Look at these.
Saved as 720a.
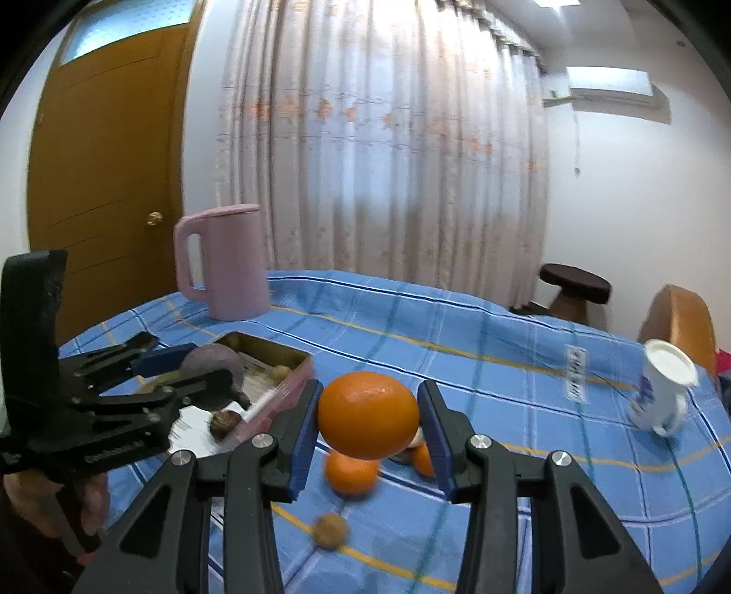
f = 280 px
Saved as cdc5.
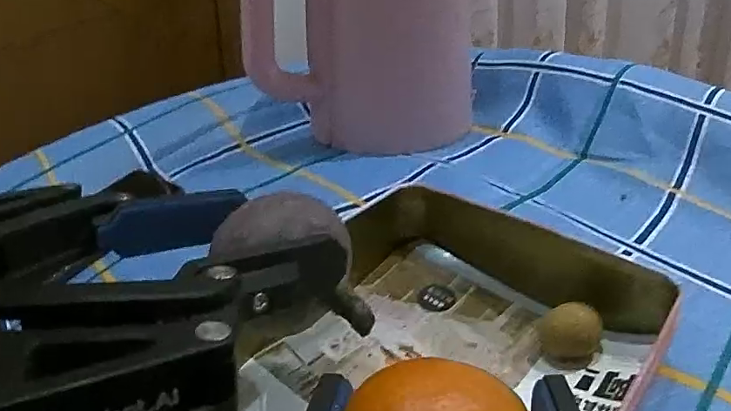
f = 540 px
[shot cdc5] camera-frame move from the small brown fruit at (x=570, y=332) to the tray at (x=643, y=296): 3 cm to the right, 1 cm up and 0 cm back
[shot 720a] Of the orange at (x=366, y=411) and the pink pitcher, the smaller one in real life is the orange.
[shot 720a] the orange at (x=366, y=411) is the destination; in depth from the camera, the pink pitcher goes closer
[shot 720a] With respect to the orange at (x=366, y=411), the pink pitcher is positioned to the left in the frame.
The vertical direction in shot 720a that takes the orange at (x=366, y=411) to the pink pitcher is up.
